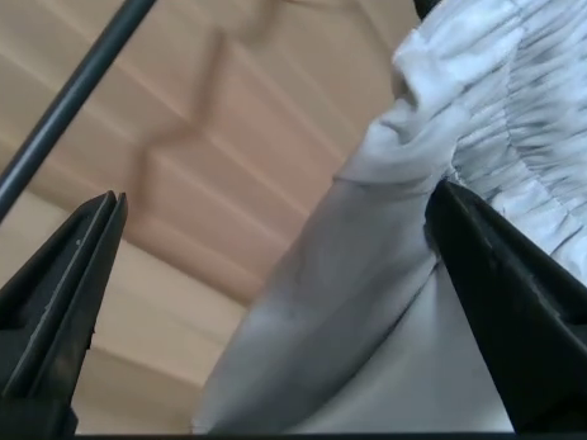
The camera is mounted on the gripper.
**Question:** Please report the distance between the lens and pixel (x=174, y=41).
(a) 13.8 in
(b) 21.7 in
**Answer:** b

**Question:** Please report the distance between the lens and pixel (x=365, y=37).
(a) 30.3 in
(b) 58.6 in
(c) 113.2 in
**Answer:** a

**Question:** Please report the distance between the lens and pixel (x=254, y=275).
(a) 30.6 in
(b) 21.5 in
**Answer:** a

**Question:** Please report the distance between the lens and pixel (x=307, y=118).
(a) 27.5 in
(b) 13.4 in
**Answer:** a

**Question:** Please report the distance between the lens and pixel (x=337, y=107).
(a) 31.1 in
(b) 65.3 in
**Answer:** a

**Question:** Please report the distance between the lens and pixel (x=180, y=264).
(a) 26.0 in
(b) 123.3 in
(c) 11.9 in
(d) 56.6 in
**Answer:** a

